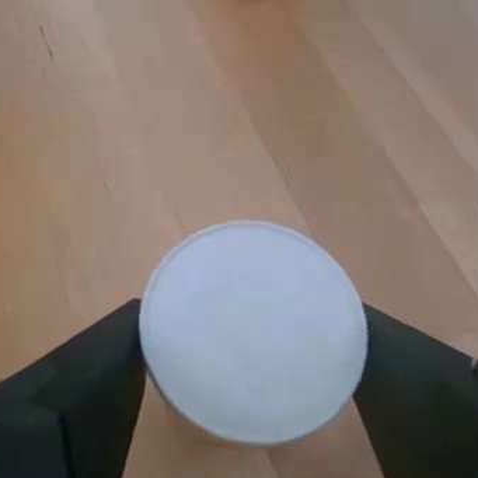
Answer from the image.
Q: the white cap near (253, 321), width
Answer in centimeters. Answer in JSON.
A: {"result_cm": 4.5}
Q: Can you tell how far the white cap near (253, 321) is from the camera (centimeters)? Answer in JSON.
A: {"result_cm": 9.2}
